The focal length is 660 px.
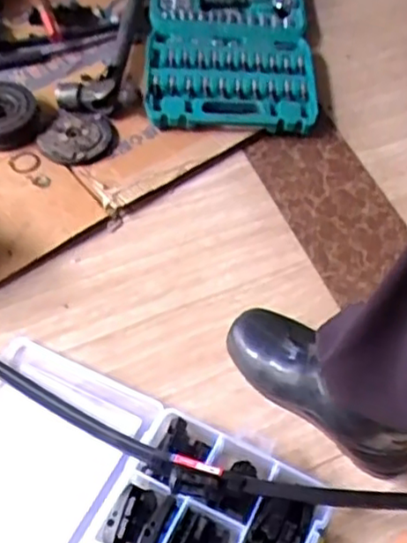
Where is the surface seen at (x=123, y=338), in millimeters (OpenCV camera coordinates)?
(-95, 81, 799)

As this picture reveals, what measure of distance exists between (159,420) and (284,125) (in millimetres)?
466

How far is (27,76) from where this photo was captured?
1009 millimetres

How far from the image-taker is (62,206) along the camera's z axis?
34.58 inches

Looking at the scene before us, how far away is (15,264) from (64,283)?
66 millimetres

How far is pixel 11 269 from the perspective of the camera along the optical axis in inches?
32.94

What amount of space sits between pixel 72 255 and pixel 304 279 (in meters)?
0.296

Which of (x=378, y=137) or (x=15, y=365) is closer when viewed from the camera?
(x=15, y=365)

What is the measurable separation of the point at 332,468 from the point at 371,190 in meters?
0.401

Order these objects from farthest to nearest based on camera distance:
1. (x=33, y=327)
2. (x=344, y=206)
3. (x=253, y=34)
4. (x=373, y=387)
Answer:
(x=253, y=34) > (x=344, y=206) > (x=33, y=327) > (x=373, y=387)

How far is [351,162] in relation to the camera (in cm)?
93.7

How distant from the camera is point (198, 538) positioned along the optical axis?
642 millimetres

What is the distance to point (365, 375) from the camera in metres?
0.525

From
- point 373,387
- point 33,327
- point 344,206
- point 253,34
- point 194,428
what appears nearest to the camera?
point 373,387

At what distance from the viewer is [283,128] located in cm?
95.1

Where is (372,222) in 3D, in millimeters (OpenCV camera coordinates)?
(230, -67, 894)

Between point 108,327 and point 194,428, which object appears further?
point 108,327

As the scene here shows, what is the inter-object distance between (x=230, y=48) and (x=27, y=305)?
485 mm

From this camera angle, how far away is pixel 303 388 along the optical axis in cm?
70.0

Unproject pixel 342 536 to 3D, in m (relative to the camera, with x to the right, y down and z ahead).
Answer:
(0.145, 0.277, 0.682)

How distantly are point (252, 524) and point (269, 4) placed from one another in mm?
792

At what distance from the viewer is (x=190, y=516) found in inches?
25.34
